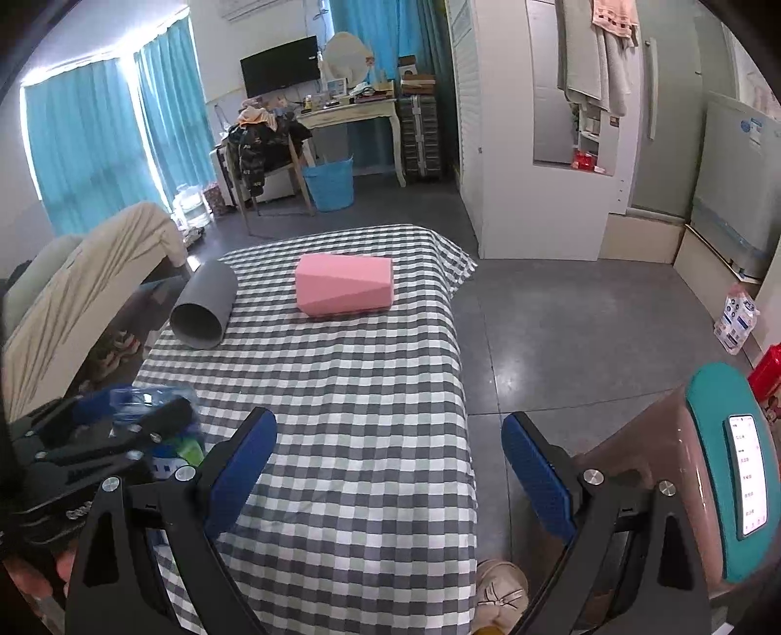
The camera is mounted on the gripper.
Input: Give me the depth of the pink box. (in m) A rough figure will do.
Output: about 0.29 m
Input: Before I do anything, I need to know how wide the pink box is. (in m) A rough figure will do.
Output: about 0.06 m
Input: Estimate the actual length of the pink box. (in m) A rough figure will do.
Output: about 0.10 m
